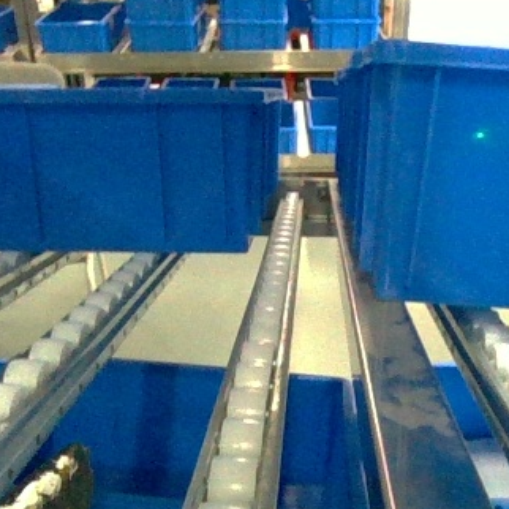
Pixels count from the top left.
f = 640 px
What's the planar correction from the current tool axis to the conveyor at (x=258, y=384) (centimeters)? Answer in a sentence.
It's 3.3 centimeters left and 16.9 centimeters down.
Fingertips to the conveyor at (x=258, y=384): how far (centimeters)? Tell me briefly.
30.2 centimeters, roughly.
